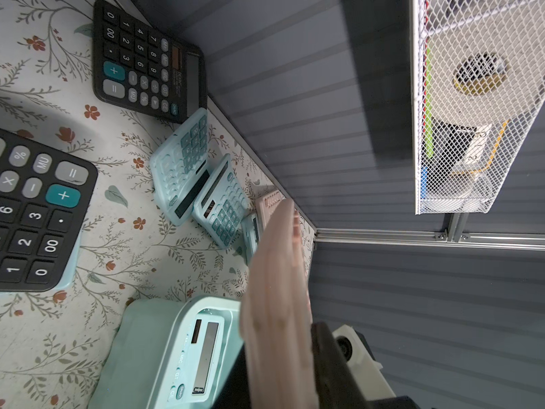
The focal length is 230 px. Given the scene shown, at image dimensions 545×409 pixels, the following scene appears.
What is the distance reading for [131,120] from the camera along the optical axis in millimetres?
334

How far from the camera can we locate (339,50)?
338mm

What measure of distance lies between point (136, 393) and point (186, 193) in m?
0.24

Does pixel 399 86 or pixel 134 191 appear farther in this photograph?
pixel 399 86

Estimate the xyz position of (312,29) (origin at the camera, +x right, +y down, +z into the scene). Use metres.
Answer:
(0.057, -0.234, 0.325)

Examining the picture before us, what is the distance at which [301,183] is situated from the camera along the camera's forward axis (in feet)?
2.21

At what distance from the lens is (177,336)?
22.2 cm

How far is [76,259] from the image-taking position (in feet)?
0.79

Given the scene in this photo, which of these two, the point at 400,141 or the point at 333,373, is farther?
the point at 400,141

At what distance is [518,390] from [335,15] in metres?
0.84

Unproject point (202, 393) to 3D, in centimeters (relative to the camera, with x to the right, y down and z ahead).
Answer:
(-10.9, 27.7, 36.7)

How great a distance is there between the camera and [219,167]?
0.40 m

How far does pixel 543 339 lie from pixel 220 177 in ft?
2.74

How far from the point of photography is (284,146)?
1.807ft

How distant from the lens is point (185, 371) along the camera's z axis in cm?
35.5

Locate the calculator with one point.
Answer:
[278, 301]

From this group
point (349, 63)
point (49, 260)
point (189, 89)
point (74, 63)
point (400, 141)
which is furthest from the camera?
point (400, 141)

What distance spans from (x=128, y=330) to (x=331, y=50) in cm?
44.7
